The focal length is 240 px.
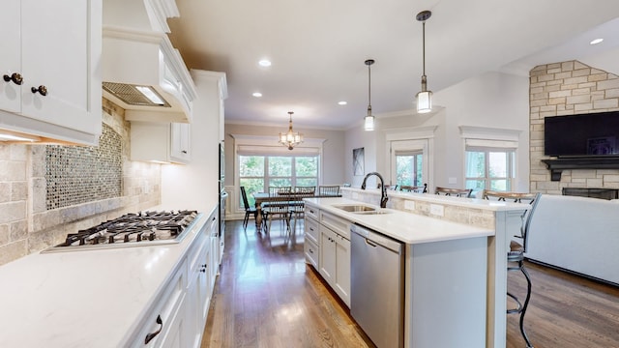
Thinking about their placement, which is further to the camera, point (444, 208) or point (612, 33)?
point (612, 33)

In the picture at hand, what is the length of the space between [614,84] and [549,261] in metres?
4.35

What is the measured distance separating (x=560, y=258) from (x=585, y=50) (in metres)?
4.41

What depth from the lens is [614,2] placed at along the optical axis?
6.33ft

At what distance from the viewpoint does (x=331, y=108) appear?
16.6 feet

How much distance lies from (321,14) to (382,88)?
211 cm

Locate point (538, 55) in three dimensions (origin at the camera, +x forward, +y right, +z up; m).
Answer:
(4.91, 4.61, 2.39)

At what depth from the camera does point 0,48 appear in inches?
21.2

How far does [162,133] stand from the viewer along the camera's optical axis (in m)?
1.96

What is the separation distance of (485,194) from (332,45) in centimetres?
211

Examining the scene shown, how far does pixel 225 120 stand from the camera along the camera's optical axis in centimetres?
618

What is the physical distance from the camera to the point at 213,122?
2855 millimetres

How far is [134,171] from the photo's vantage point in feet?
6.73

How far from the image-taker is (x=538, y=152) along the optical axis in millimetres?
5484

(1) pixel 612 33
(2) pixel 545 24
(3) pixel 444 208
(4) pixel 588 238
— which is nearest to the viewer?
(3) pixel 444 208

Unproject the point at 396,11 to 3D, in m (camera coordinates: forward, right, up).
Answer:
(2.05, 0.73, 1.37)

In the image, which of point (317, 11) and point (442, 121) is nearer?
point (317, 11)

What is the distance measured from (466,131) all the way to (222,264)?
525 centimetres

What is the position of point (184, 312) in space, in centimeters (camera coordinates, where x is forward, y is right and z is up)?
(114, -59, -65)

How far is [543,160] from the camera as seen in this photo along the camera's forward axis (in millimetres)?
5387

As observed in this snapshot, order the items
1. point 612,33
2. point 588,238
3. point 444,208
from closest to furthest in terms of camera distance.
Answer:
point 444,208
point 588,238
point 612,33

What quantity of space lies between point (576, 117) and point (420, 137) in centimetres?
314

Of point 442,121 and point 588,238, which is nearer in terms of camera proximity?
point 588,238
